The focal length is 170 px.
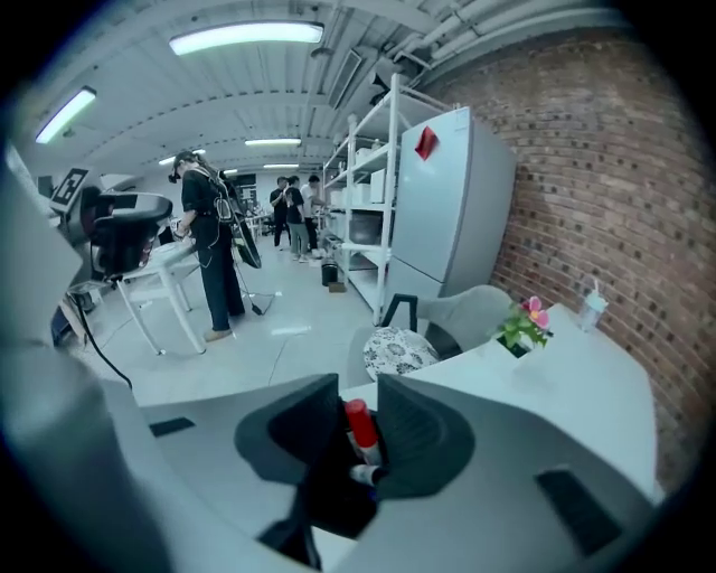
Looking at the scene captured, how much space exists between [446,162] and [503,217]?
532 mm

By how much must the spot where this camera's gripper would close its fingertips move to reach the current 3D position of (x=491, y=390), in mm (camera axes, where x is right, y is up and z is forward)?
(253, -135, 131)

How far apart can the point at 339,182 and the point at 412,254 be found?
227.2 cm

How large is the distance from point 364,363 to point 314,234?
10.398ft

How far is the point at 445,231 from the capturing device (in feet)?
2.421

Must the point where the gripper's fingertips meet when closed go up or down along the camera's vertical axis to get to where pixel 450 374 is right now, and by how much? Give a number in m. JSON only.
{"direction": "down", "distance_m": 0.109}

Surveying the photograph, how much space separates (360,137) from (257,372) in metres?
2.499

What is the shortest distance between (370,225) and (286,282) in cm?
136.5

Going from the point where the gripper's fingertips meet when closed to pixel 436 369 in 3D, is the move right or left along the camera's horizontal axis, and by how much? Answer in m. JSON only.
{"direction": "right", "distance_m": 0.156}

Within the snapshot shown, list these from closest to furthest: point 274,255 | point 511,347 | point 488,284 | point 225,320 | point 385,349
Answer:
1. point 511,347
2. point 385,349
3. point 488,284
4. point 225,320
5. point 274,255

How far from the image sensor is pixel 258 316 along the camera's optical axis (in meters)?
1.555

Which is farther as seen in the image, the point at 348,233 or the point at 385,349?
the point at 348,233

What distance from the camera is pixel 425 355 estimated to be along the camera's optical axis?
701 millimetres

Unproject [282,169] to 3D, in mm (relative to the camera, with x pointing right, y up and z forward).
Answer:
(-2335, 3647, 4294)

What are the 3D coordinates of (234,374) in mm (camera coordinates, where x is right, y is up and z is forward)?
(-875, -604, 957)

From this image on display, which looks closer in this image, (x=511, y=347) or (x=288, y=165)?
(x=511, y=347)

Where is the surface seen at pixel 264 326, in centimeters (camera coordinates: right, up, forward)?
(-87.6, -35.1, 143.8)

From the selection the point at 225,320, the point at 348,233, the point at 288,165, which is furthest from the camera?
the point at 288,165

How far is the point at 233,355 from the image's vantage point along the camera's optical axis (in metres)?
1.094

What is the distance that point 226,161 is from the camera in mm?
3559

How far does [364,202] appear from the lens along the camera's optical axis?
1.663 metres

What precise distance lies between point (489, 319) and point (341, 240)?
2.223 metres

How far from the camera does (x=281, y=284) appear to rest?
218.5cm

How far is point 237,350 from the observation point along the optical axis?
1144 millimetres

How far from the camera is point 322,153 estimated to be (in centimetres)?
410.6

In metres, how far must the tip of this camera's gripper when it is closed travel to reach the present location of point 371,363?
0.571

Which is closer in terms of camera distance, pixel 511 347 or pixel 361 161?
pixel 511 347
